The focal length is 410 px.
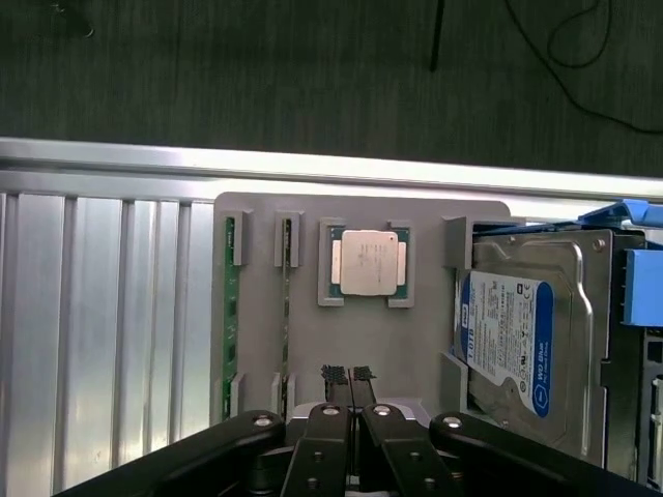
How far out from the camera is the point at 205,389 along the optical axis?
11.36 inches

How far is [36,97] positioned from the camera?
1083 millimetres

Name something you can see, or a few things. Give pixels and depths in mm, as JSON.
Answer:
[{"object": "hard drive", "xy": [518, 342], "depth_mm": 194}, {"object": "square silver CPU", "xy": [370, 261], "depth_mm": 268}, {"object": "grey holder", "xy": [414, 217], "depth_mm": 285}]

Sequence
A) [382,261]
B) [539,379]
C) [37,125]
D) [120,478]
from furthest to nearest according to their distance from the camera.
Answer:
[37,125] > [382,261] > [539,379] > [120,478]

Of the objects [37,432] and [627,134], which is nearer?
[37,432]

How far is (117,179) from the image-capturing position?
285 millimetres

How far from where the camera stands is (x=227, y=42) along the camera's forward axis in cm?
111.7

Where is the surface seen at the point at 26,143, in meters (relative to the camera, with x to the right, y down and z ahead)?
(-0.211, -0.076, 0.279)

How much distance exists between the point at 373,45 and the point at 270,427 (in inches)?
48.11

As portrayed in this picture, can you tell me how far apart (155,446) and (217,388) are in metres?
0.078

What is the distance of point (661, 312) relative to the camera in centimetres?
13.5

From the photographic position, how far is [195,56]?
3.647 ft

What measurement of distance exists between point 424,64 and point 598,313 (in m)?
1.159

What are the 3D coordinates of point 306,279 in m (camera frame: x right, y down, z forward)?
(-0.017, 0.018, 0.279)

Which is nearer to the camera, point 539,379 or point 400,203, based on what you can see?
point 539,379

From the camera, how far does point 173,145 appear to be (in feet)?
3.630

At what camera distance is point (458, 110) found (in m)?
1.150

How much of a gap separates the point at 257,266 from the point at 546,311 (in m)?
0.177
